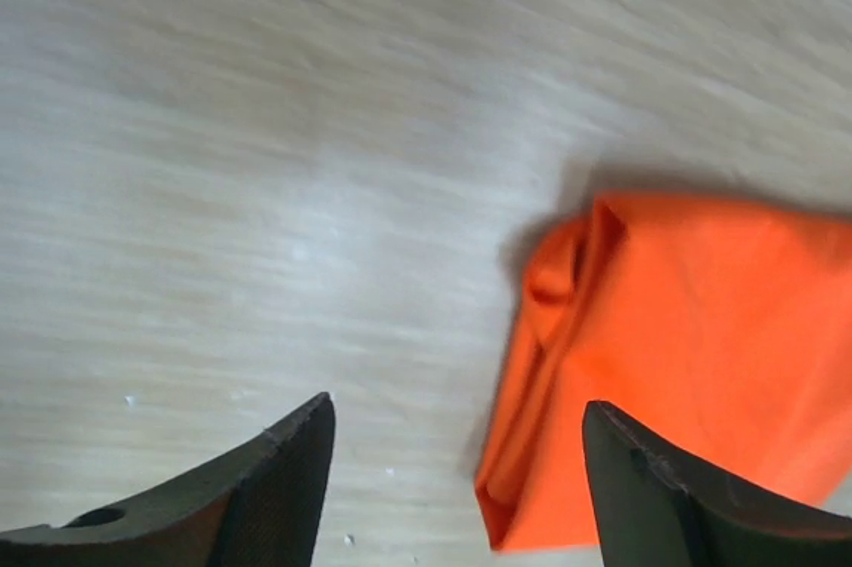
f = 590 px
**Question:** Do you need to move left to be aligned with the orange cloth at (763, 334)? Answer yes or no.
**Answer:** No

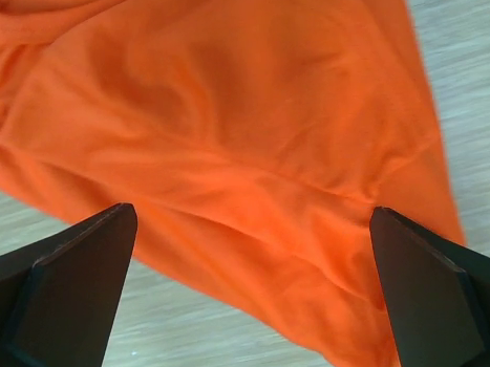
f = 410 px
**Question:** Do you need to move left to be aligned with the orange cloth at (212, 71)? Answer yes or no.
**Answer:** Yes

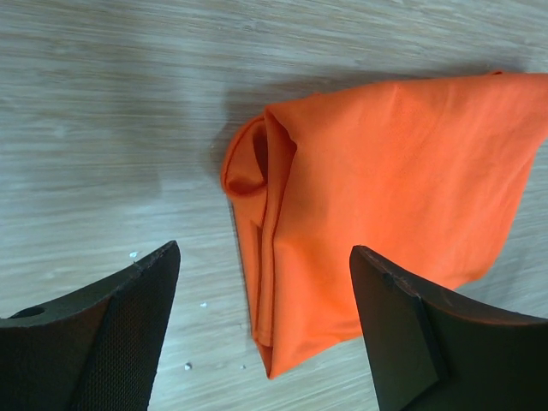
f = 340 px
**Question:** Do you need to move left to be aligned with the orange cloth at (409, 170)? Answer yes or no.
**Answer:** No

